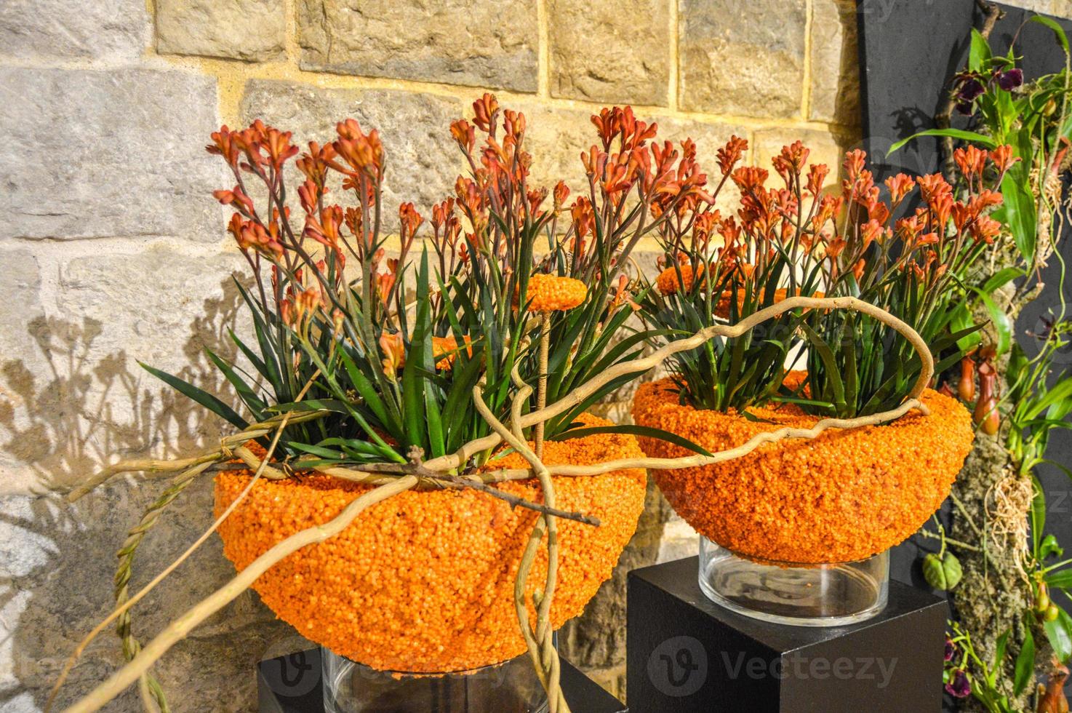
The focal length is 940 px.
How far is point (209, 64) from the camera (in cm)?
140.9
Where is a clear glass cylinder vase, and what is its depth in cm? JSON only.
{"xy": [431, 690], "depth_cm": 111.6}
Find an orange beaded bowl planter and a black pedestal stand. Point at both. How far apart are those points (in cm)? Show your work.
Orange beaded bowl planter: pixel (431, 556), depth ≈ 98.2 cm
Black pedestal stand: pixel (309, 687), depth ≈ 127.7 cm
Gap in the image plane ≈ 31.3 cm
Depth gap = 127.7 − 98.2 = 29.5 cm
Straight-line distance = √(gap in the image plane² + depth gap²) = √(31.3² + 29.5²) = 43.0 cm
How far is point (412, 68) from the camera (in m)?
1.55
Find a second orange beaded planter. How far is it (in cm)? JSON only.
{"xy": [806, 499], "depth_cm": 121.7}
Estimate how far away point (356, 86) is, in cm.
151.3
